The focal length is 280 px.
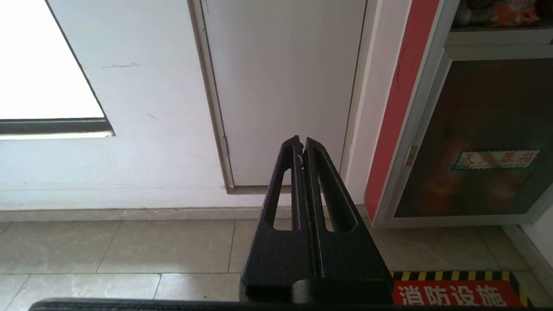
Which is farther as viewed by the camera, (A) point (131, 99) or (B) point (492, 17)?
(A) point (131, 99)

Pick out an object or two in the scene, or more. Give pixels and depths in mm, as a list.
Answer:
- red floor marking [457,296]: 1127 mm

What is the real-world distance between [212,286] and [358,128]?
91.5 centimetres

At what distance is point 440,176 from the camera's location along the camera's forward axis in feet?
3.434

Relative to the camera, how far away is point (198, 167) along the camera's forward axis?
50.47 inches

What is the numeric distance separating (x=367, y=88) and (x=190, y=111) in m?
0.668

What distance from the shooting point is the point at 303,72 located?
39.84 inches

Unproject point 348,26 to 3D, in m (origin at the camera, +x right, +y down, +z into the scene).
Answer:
(0.232, -0.427, 0.912)

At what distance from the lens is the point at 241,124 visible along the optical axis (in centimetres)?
116.3

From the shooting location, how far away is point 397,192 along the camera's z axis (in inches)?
42.99

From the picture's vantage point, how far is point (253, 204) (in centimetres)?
145.4

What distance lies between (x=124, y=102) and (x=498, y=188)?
4.863 feet

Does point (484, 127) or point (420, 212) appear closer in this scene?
point (484, 127)

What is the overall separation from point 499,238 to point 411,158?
2.568 feet

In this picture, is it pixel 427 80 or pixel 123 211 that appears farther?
pixel 123 211

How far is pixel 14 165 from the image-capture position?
1276 millimetres

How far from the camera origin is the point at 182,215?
4.845ft

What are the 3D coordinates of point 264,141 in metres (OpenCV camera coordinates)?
(-0.055, -0.076, 1.217)
